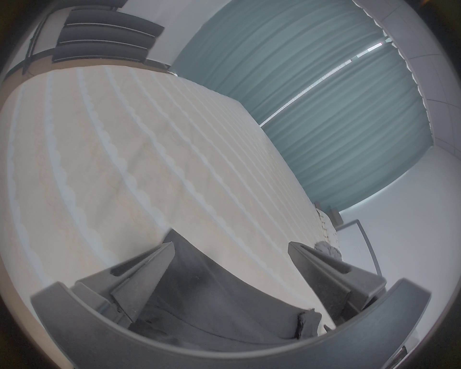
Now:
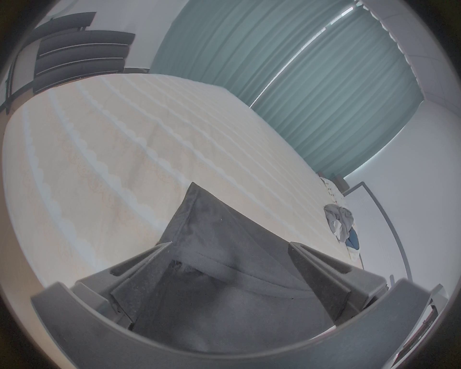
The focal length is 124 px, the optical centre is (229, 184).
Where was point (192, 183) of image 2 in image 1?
[173, 226]
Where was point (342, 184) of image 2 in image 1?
[337, 218]
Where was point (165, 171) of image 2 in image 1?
[143, 208]
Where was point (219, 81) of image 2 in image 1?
[236, 93]
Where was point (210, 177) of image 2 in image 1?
[196, 218]
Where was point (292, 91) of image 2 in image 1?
[306, 118]
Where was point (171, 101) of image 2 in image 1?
[175, 110]
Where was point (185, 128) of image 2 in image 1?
[181, 147]
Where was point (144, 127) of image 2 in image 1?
[132, 142]
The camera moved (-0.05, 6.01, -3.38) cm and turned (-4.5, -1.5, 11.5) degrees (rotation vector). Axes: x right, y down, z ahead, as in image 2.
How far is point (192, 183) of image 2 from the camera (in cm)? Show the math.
Same point in image 1: (173, 226)
Lens distortion: too large to triangulate
Depth by eye ~ 19.4 cm
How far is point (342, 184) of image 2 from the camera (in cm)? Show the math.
Same point in image 1: (337, 218)
Lens distortion: too large to triangulate
Depth by eye ~ 137.8 cm
